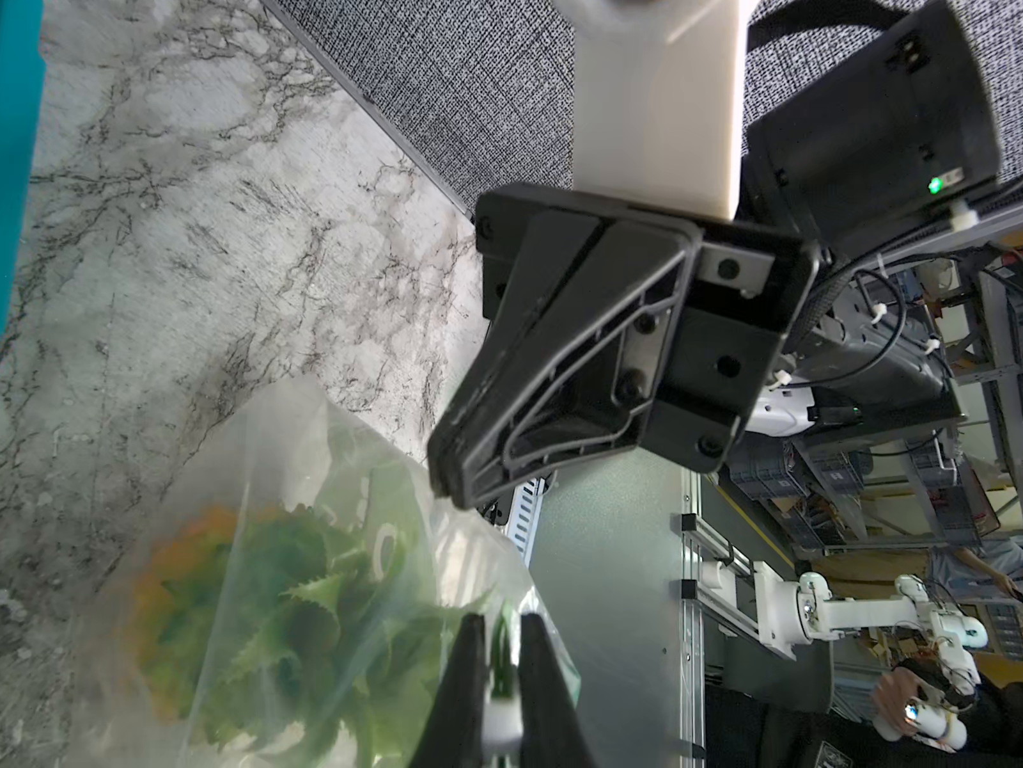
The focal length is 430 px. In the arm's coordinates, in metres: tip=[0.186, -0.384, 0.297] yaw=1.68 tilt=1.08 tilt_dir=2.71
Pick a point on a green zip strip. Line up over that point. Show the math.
Green zip strip: at (501, 642)
Going straight down, the gripper lands at: (197, 600)
Error right in the picture ≈ -0.003 m
Error up in the picture ≈ -0.001 m
Picture right, in the arm's axes = (cos(yaw), sin(yaw)) = (cos(1.68), sin(1.68)) = (-0.109, 0.994)
Picture up, in the arm's axes = (-sin(yaw), cos(yaw)) = (-0.994, -0.109)
Move = error right * picture right + error up * picture up = -0.003 * (-0.109, 0.994) + (-0.001) * (-0.994, -0.109) = (0.001, -0.003) m
New position = tip + move = (0.186, -0.384) + (0.001, -0.003) = (0.187, -0.387) m
Distance to move = sqrt(0.001^2 + (-0.003)^2) = 0.003 m
Lined up to begin with (within 0.02 m)? 0.003 < 0.02, so yes
